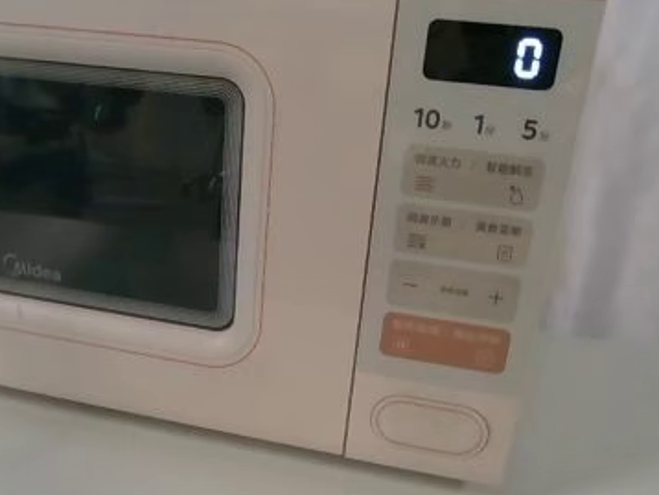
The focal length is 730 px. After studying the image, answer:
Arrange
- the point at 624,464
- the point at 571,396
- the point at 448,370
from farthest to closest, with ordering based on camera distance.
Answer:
the point at 571,396
the point at 624,464
the point at 448,370

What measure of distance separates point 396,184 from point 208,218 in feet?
0.30

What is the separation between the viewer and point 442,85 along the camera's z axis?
0.31 metres

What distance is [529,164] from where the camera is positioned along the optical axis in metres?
0.31

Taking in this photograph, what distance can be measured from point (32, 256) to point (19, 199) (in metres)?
0.03

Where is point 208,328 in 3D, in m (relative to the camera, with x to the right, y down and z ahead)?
(-0.062, 0.042, 0.371)

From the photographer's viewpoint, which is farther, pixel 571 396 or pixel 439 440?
pixel 571 396

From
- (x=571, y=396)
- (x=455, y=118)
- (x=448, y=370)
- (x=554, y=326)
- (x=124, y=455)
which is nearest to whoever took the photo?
(x=455, y=118)

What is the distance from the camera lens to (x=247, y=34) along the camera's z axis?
316mm

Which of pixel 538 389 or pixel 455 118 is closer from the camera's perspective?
pixel 455 118

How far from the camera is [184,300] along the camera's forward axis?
1.207 ft

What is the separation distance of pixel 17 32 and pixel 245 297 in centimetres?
16.4

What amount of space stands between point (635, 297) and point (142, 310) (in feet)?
1.50

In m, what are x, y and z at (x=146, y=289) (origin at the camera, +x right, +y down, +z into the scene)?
(-0.095, 0.022, 0.371)

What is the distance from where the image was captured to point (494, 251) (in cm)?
32.5

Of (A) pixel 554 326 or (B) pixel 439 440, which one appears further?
(A) pixel 554 326

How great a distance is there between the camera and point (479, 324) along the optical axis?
0.34m

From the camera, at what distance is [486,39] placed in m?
0.30

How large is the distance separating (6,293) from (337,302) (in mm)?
186

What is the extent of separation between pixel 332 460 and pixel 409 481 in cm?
4.3

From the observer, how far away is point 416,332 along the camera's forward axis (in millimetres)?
343

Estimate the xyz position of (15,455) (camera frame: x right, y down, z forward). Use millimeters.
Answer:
(-164, 109, 363)

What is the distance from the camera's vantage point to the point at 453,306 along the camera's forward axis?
33.6 centimetres
